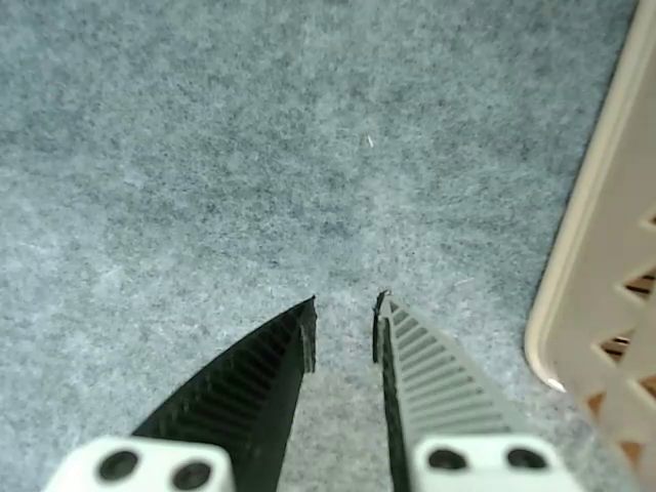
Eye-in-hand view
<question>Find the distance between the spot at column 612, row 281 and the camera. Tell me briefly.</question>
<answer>About 0.105 meters from the camera.</answer>
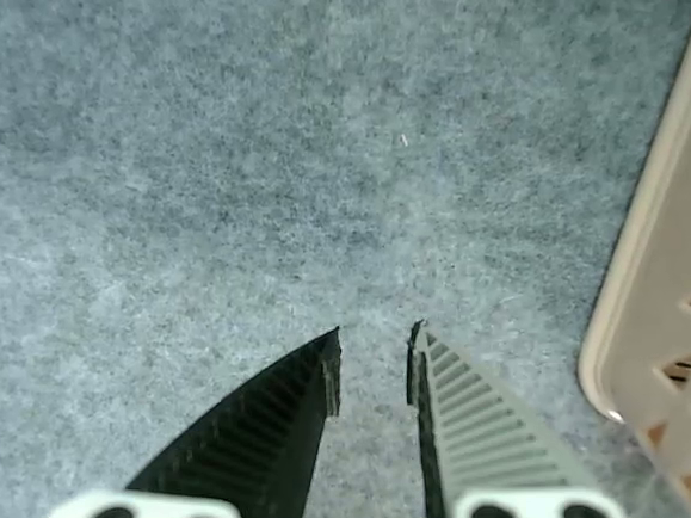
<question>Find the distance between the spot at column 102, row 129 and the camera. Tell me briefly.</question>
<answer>About 0.129 meters from the camera.</answer>
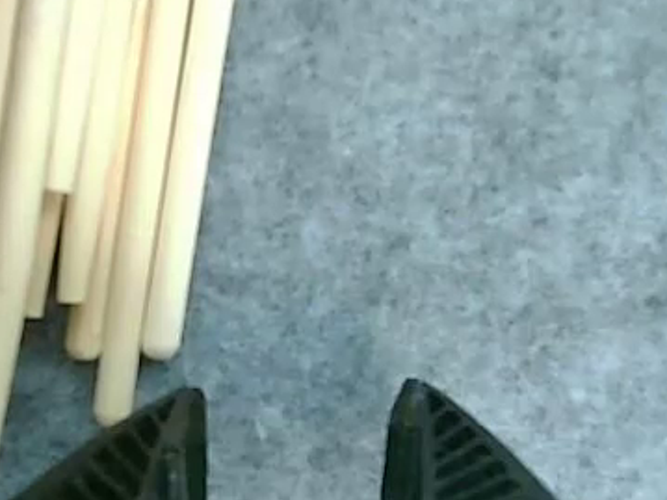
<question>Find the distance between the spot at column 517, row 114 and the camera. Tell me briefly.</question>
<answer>About 0.128 meters from the camera.</answer>
